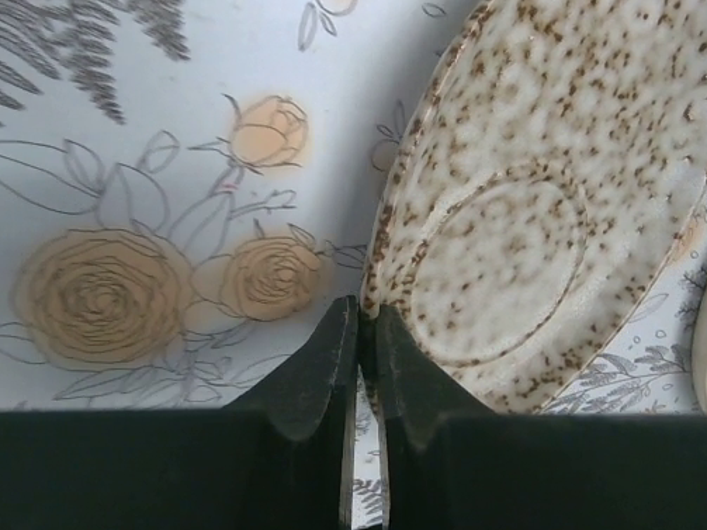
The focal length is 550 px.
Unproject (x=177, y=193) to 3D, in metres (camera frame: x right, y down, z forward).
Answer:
(-0.041, -0.017, 0.130)

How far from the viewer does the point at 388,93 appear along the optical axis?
136 millimetres

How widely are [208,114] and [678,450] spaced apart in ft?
0.377

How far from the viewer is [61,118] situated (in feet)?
0.377

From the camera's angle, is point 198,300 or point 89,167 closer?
point 89,167

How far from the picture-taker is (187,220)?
13.4 cm

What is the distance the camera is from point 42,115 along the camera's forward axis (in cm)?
11.3

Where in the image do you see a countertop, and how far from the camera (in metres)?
(101,118), 0.117 metres

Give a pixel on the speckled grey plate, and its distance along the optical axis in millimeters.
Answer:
(565,160), 153 millimeters

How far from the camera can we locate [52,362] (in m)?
0.139

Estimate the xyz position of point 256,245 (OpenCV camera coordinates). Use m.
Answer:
(-0.025, -0.005, 0.144)

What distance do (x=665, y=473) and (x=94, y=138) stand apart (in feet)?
0.396

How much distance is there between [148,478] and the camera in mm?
32

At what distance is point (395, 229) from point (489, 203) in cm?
3.1

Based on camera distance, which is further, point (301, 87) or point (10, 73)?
point (301, 87)

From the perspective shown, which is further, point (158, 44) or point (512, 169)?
point (512, 169)

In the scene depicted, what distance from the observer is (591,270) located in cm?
17.9

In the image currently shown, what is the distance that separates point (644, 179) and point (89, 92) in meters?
0.157

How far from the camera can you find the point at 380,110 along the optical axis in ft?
0.452
